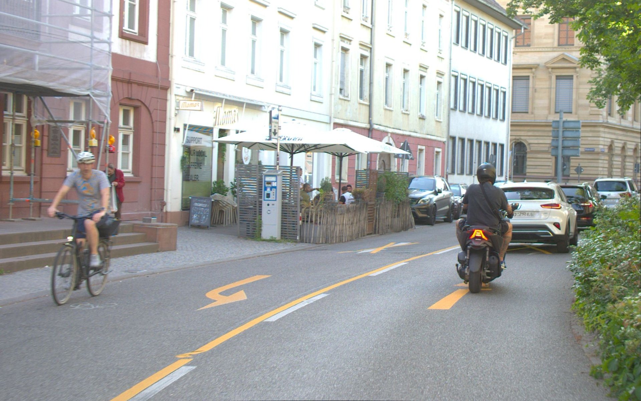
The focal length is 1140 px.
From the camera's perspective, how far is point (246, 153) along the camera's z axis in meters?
34.1

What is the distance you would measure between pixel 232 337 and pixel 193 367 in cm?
163

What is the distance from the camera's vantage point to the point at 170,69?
28.5 m

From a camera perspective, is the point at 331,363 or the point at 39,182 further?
the point at 39,182

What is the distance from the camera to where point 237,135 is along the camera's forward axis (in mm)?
29405

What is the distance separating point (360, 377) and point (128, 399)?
1.87 meters

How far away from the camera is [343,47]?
4341 centimetres

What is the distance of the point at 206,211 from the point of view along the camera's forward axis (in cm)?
3011

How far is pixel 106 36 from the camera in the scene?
82.8 ft

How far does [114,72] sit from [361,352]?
12.5 m

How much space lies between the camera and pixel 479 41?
63.7m

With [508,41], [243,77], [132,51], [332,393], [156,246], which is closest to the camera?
[332,393]

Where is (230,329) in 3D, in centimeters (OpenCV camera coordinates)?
(-89, 134, 1165)

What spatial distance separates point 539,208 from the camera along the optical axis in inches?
906

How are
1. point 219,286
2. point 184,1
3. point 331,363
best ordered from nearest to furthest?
point 331,363, point 219,286, point 184,1

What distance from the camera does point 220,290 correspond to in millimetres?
15607

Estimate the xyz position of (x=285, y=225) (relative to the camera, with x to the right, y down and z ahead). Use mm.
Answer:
(-782, 695, 27311)

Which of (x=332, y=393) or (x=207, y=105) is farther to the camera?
(x=207, y=105)

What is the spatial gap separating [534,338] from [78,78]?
37.6ft

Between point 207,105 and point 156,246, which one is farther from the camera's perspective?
point 207,105

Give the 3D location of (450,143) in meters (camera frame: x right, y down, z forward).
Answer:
(6.86, -2.74, 59.12)

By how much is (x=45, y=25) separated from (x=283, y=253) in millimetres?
7636

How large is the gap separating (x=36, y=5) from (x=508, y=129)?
54315 millimetres
